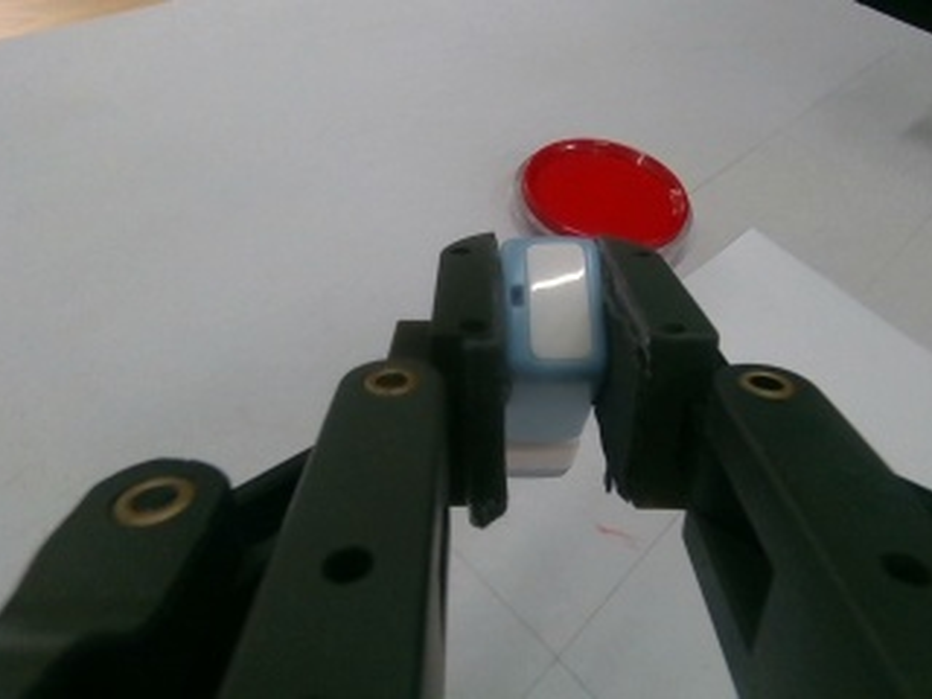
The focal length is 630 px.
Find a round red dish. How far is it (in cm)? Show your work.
Location: (601, 190)
Endpoints: (521, 179), (689, 201)
Apparent size = √((689 - 521)² + (201 - 179)²) = 169 px
True size ≈ 7.6 cm
Depth = focal length · true size / apparent size = 630 · 7.6 / 169 = 28.3 cm
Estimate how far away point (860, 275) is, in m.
0.289
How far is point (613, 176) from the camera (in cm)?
29.0
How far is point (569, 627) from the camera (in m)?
0.176
